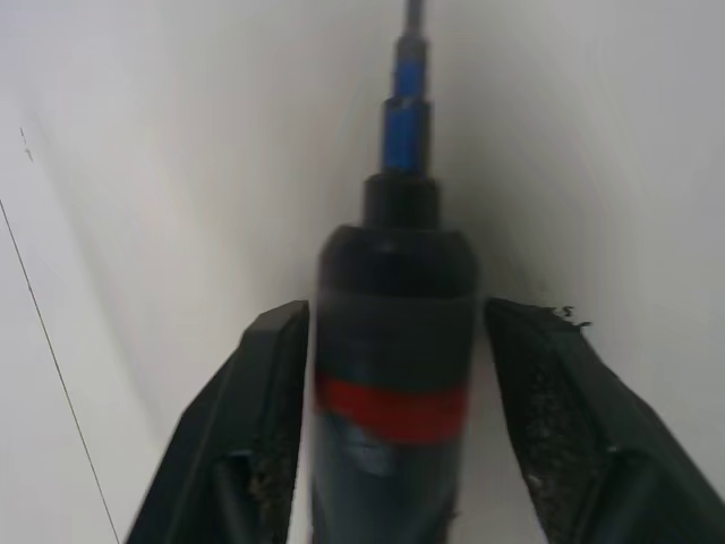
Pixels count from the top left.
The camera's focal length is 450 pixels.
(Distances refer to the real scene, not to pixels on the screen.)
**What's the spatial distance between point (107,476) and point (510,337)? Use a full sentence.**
The vector from point (107,476) to point (510,337) has a length of 165 mm.

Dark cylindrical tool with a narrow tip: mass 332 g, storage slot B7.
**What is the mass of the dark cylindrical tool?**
332 g

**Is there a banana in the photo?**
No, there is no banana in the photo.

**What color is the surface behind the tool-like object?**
Plain white or light grey

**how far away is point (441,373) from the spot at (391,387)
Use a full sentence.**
As the crow flies, the spot at (391,387) to point (441,373) is 10 mm.

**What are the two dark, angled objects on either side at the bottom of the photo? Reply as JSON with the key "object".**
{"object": "gripper fingers"}

